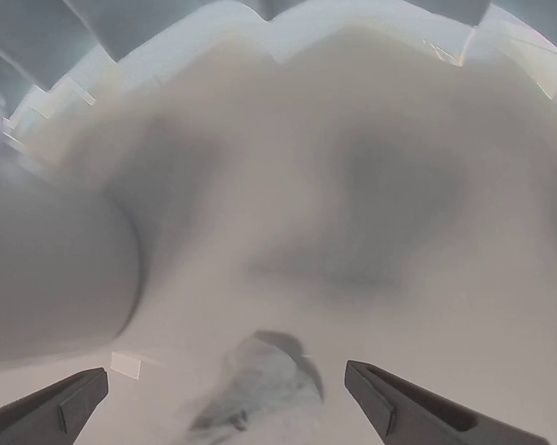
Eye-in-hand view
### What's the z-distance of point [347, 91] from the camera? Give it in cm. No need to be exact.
23

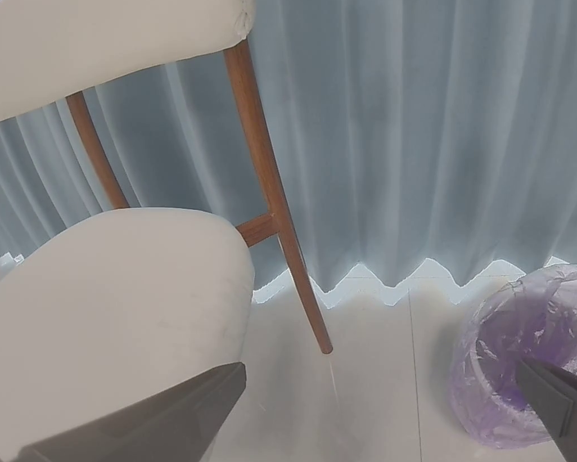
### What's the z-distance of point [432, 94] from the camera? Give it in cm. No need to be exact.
44

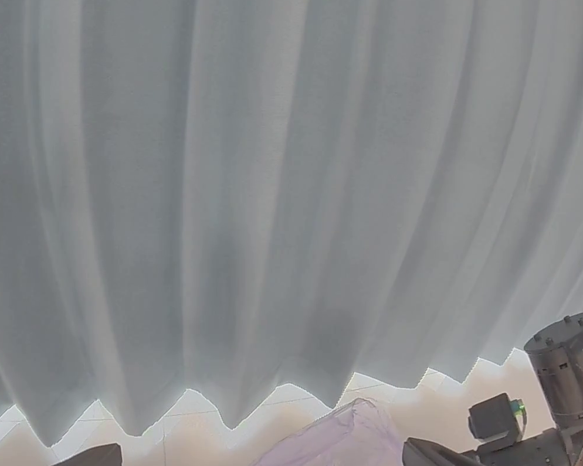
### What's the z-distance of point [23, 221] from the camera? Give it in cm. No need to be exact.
29

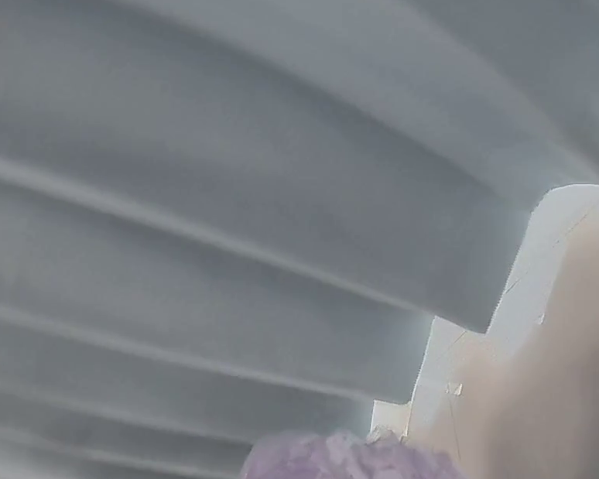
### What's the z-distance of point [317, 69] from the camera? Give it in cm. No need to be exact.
34

